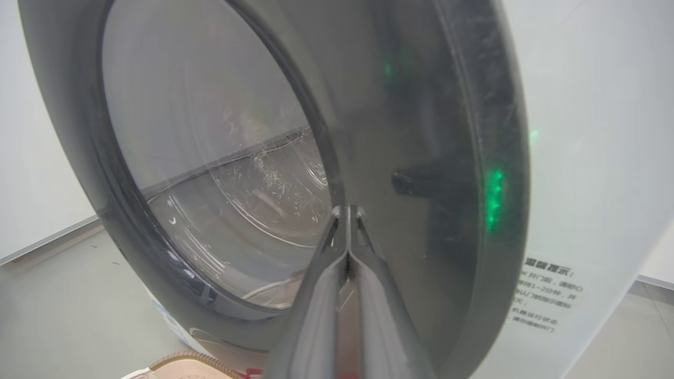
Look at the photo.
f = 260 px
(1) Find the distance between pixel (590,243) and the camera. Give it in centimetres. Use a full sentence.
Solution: The camera is separated from pixel (590,243) by 9.8 cm.
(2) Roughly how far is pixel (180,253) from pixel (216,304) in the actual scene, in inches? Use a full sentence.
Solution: Taking depth into account, pixel (180,253) and pixel (216,304) are 3.1 in apart.
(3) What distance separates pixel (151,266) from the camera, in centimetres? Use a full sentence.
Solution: Pixel (151,266) is at a depth of 30.1 cm.
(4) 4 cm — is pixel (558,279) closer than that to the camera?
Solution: no
